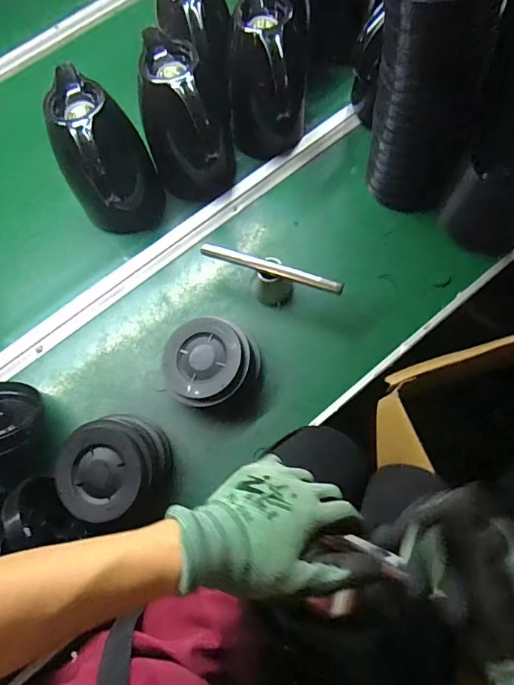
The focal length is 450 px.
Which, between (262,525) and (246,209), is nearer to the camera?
(262,525)

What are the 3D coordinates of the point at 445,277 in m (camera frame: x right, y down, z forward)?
(0.276, -0.095, 0.666)

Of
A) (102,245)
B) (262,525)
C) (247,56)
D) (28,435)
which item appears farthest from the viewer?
(102,245)

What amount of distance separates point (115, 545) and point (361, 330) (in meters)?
0.451

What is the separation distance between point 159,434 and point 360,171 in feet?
1.686

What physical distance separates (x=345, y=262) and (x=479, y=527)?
440 millimetres

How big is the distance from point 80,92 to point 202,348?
14.47 inches

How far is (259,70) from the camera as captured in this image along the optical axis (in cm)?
65.9

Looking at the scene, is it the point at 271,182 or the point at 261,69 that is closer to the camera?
the point at 261,69

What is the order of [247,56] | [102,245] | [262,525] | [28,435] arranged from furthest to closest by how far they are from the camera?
[102,245], [247,56], [28,435], [262,525]

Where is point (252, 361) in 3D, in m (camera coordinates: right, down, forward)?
(-0.006, 0.026, 0.614)

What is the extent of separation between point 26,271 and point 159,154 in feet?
0.946

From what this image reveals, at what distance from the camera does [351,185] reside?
0.725 meters

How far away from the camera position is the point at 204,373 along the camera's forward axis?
59.0cm

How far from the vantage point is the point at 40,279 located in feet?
2.407

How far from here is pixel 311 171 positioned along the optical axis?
2.415ft

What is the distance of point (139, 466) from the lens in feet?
1.738

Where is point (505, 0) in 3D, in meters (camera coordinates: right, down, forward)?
(0.261, -0.359, 0.477)

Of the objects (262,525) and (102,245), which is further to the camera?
(102,245)

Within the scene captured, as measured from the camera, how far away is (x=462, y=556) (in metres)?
0.321

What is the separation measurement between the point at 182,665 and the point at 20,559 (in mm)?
226

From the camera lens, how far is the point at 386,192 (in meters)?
0.707

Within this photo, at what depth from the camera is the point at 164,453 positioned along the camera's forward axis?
0.578 m
